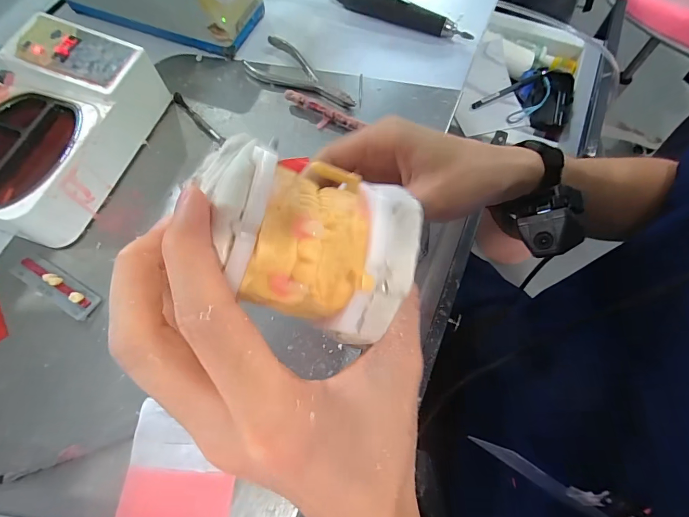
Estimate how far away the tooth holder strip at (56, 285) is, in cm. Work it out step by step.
Opposite edges: (20, 259), (93, 312)
Physical size ~ 7.4 cm
Size in the image = sqrt((93 - 20)**2 + (312 - 259)**2) = 90 px
Focal length ~ 370 px
Depth = focal length * physical size / size in the image = 370 * 7.4 / 90 = 30.4 cm
